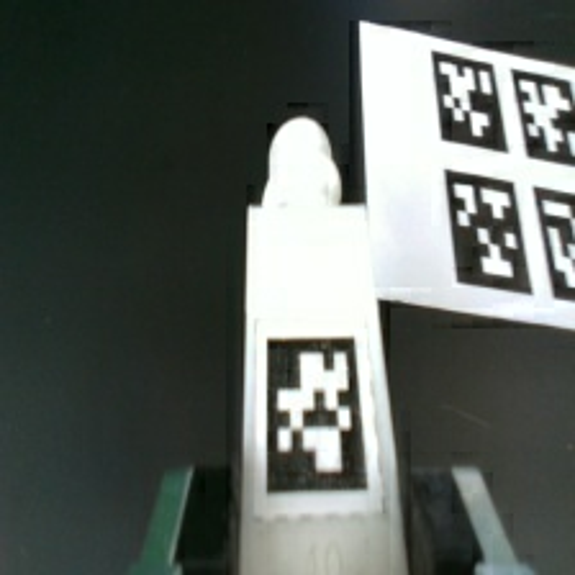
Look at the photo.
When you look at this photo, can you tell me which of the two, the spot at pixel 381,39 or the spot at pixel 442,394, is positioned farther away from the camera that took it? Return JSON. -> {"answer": "spot at pixel 381,39"}
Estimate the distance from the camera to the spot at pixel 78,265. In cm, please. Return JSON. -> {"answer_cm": 21.0}
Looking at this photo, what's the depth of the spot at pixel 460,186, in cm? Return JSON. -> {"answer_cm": 25.7}
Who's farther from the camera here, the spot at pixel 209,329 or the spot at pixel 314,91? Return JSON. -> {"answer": "spot at pixel 314,91"}
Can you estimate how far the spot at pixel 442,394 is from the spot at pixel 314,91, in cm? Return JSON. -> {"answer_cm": 13.4}
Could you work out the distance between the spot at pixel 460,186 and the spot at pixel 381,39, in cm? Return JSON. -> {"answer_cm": 8.2}
